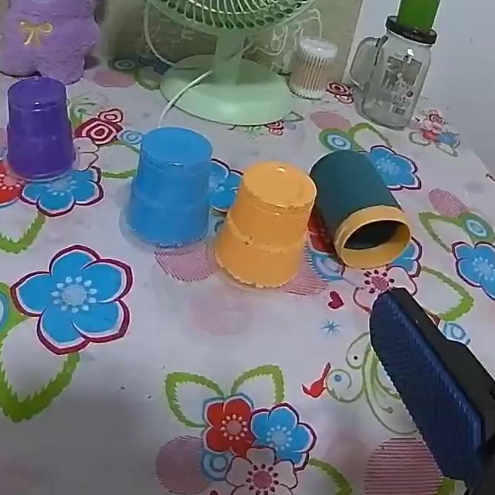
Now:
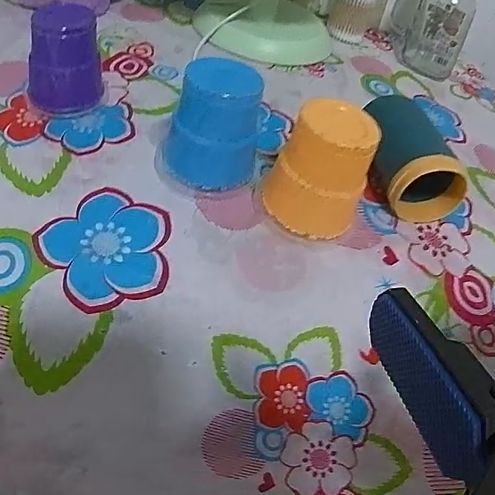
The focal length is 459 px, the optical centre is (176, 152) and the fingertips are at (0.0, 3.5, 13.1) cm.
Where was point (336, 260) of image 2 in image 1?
[282, 306]
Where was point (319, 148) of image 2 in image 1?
[259, 208]
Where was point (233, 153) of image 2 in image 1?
[186, 214]
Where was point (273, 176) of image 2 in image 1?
[223, 232]
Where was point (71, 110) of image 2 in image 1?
[45, 175]
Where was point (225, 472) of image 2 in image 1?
[177, 490]
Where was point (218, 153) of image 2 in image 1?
[172, 214]
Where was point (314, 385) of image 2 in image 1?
[258, 416]
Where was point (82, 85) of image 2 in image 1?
[53, 154]
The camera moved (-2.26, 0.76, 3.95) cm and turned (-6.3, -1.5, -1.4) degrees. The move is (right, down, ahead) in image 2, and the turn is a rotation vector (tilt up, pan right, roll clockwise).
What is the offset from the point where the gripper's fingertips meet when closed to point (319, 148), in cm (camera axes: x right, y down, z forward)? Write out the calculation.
In image 1: (259, 208)
Lens distortion: too large to triangulate
Depth ~ 26.1 cm
Right of the camera ~ 8.4 cm
Down from the camera ~ -0.2 cm
From the fingertips = (right, down, depth) - fingertips = (8.4, -0.2, 26.1) - (0.0, 3.5, 13.1) = (8.4, -3.7, 13.0) cm
Between the fingers? no
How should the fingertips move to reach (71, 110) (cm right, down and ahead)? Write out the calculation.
In image 1: (45, 175)
Lens distortion: too large to triangulate
Depth ~ 37.0 cm
Right of the camera = (x - centre x) * depth / focal length = (71 - 176) * 37.0 / 459 = -8.5 cm
Down from the camera = (y - centre y) * depth / focal length = (110 - 152) * 37.0 / 459 = -3.4 cm
From the fingertips = (right, down, depth) - fingertips = (-8.5, -3.4, 37.0) - (0.0, 3.5, 13.1) = (-8.5, -6.9, 23.9) cm
Between the fingers? no
